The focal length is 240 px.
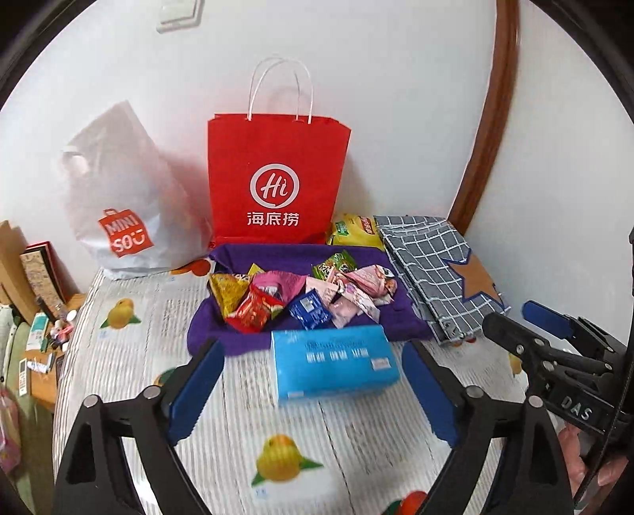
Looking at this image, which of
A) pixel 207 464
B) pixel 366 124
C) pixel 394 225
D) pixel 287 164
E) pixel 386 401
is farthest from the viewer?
pixel 394 225

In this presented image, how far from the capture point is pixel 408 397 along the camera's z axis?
1.010ft

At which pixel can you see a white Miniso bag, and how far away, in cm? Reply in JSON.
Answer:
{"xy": [119, 206], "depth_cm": 27.9}

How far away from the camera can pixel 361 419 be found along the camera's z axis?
279 millimetres

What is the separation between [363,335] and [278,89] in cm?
46.6

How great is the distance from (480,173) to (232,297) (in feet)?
2.399

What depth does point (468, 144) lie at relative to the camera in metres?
0.529

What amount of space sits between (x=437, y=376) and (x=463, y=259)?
1.880 ft

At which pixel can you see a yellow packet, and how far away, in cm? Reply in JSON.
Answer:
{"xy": [228, 293], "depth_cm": 33.1}

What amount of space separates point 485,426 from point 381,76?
59.0 cm

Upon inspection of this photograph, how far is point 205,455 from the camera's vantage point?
8.23 inches

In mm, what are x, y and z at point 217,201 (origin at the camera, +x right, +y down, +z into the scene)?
(-166, -128, 389)

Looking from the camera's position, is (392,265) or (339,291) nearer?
(339,291)

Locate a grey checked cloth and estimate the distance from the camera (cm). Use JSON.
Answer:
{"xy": [432, 266], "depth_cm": 51.3}

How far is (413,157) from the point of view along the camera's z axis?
0.538m

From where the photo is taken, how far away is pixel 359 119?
1.476ft

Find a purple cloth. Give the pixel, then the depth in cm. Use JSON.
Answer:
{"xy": [214, 329], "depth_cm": 31.3}

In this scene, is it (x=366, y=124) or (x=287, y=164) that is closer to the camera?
(x=287, y=164)

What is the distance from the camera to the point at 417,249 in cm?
54.1

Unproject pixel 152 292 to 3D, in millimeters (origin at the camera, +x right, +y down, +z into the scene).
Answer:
(-291, 31, 374)

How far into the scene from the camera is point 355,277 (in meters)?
0.408

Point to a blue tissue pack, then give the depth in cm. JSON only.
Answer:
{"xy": [333, 365], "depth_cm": 27.4}

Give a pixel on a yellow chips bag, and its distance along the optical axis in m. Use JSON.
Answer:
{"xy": [355, 232], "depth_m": 0.530}
